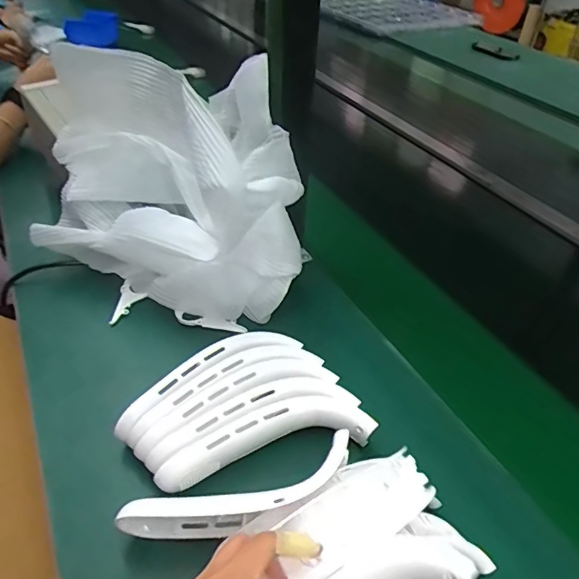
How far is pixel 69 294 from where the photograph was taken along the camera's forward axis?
64.3cm

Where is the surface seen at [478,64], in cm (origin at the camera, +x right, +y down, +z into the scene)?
(63.6, -75.7, 164.0)

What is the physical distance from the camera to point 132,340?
59.2 cm

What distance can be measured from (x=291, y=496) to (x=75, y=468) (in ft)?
0.865

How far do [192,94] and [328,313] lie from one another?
292 mm

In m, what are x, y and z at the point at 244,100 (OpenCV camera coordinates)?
(-0.055, -0.232, 0.595)

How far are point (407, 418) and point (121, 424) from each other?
0.914 feet

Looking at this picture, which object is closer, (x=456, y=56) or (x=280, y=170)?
(x=280, y=170)

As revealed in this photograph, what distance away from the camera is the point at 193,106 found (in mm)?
520

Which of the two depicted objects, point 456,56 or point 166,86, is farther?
point 456,56

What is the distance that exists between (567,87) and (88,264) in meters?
1.625

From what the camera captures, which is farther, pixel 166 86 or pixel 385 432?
pixel 166 86

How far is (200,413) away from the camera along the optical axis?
0.448 meters

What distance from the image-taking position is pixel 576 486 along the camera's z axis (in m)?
0.476

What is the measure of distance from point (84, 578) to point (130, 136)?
0.504 meters

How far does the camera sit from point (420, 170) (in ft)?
2.874

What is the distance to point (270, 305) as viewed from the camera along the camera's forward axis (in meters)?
0.591

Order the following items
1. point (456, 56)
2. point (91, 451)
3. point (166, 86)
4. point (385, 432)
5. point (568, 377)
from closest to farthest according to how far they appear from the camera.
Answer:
1. point (385, 432)
2. point (91, 451)
3. point (166, 86)
4. point (568, 377)
5. point (456, 56)

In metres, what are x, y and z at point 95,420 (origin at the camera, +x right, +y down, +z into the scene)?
(-0.216, 0.146, 0.541)

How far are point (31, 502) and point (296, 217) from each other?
1.424ft

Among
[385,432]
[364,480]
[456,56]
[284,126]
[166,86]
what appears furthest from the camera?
[456,56]

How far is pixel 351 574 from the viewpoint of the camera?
337mm

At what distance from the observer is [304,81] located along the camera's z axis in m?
0.553
